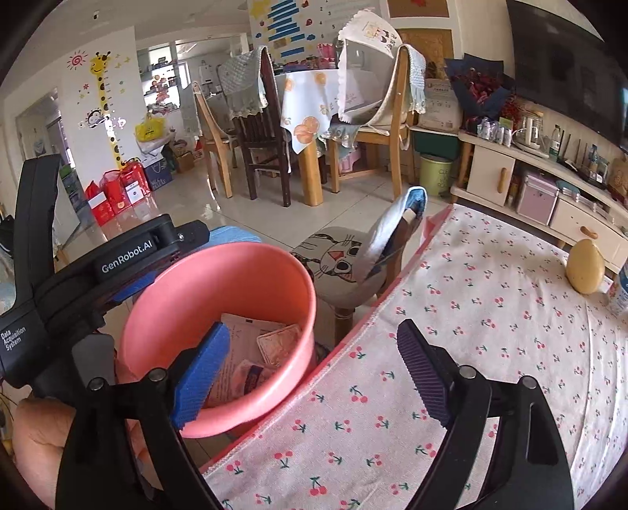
Need the camera-distance difference: point x=477, y=203 minus point x=366, y=249. [centimeters]
=> 79.1
does point x=285, y=54 sit closer to the lens than point x=449, y=168 does
=> No
Please tell me the depth of point x=460, y=217 as seen from the camera. [centimeters]
=> 37.1
Give me the range from the camera to point x=388, y=259. [centimeters]
=> 42.5
